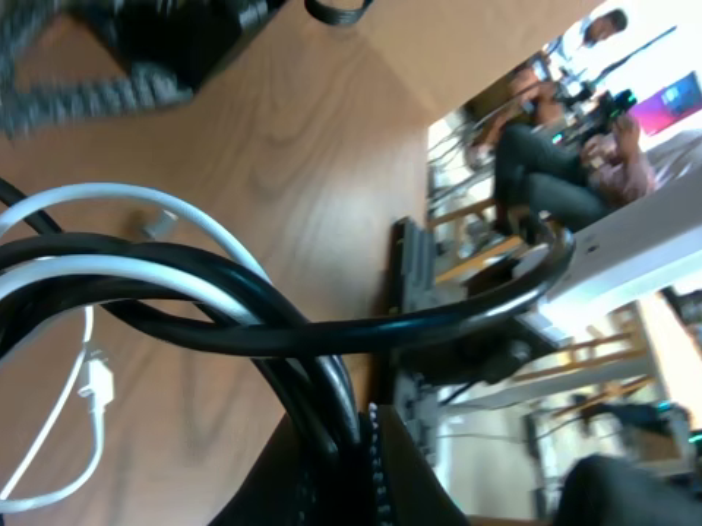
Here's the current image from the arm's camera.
Along the camera's viewing axis, the spot at (x=212, y=275) is 8.0 centimetres out.
As the crow flies, the spot at (x=455, y=354) to the spot at (x=201, y=471) is 23.7 centimetres.
Straight-line distance, the spot at (x=629, y=94) to the spot at (x=212, y=275): 302.3 centimetres.
The spot at (x=201, y=471) appears at a camera distance of 30.7 centimetres.
Relative to the camera, the spot at (x=455, y=354) sits at a depth of 43.4 centimetres.
The camera's distance to the spot at (x=386, y=50) comes out to 83.8 centimetres.
